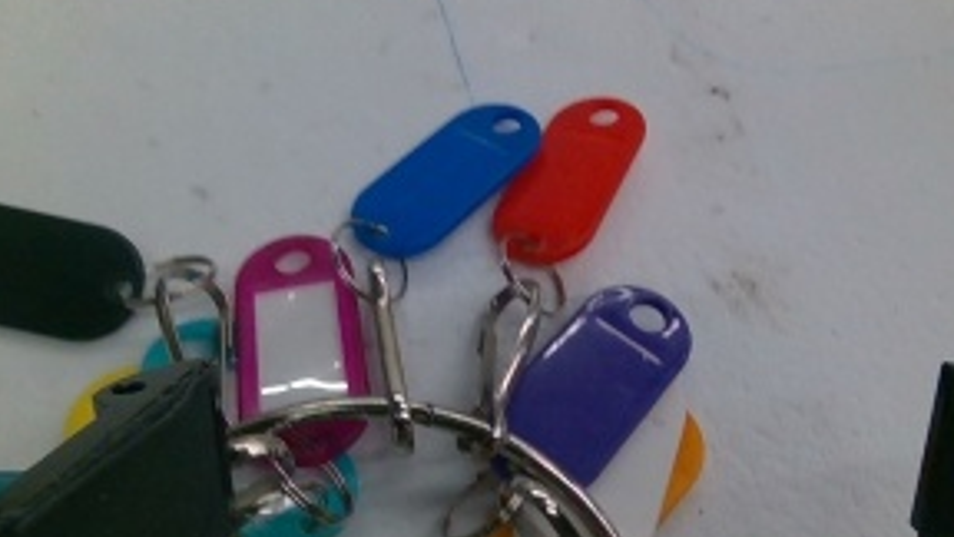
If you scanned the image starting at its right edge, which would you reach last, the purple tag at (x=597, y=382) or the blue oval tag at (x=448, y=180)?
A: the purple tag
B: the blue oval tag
B
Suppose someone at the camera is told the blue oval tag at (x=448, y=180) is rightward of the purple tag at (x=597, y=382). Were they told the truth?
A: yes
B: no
B
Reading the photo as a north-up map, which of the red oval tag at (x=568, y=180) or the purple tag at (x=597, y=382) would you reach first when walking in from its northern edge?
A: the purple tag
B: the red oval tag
B
